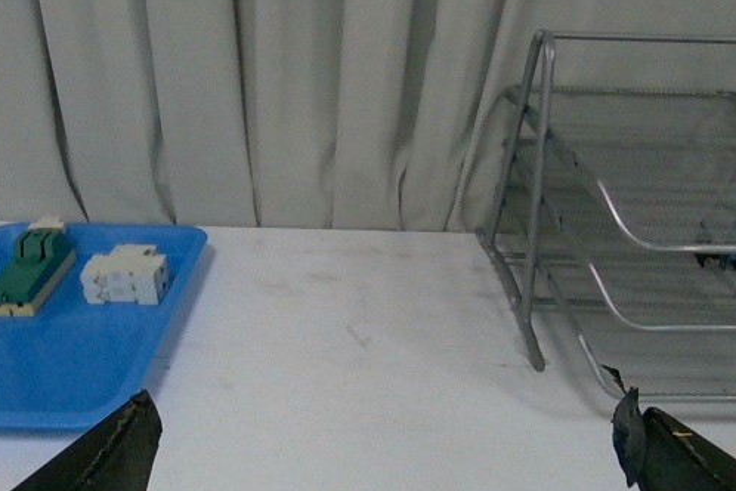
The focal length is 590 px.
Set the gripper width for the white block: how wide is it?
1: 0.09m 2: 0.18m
1: 0.09m
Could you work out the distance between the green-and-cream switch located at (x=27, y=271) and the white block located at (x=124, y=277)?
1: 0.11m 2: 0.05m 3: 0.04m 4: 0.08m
1: 0.11m
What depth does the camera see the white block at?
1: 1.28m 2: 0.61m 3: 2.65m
2: 0.61m
